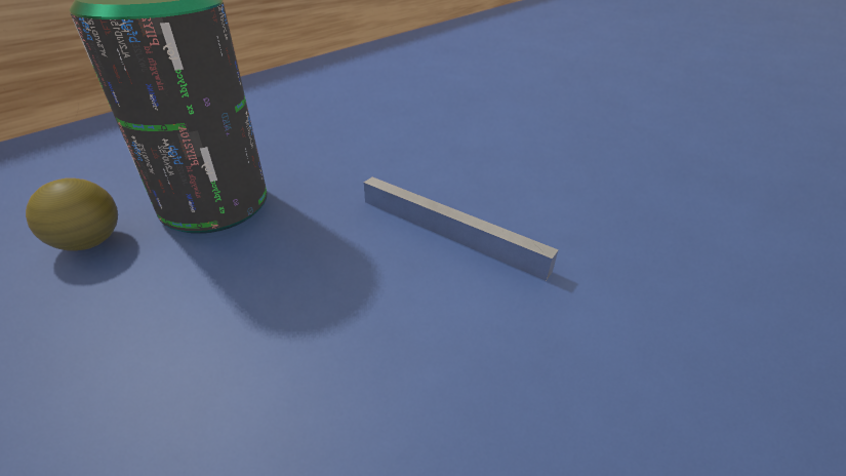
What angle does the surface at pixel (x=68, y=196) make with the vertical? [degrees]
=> 55
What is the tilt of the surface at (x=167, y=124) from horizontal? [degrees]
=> 90
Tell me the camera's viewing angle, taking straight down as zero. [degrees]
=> 52
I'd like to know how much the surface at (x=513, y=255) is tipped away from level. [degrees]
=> 90
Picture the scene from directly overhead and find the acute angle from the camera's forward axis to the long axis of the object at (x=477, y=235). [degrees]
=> 56
